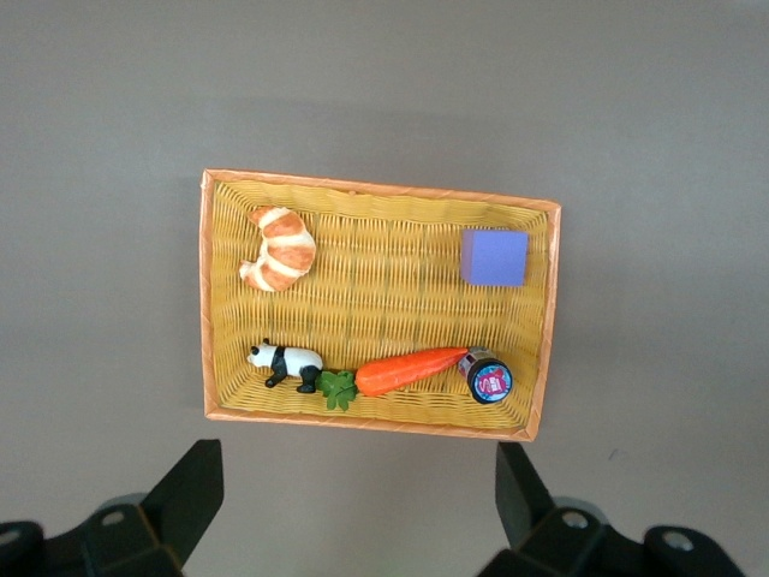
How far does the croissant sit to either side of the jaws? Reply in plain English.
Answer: The sideways correction needed to align the end effector with the croissant is 104 mm left.
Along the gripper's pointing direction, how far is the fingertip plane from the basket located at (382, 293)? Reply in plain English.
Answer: The gripper's remaining advance to be level with the basket is 421 mm.
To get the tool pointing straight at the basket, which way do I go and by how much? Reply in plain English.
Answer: The gripper is lined up with the basket once it moves 3 mm right and 25 mm up.
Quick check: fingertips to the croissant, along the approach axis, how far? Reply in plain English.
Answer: The forward offset of the croissant from the gripper's fingertips along the tool axis is 365 mm.
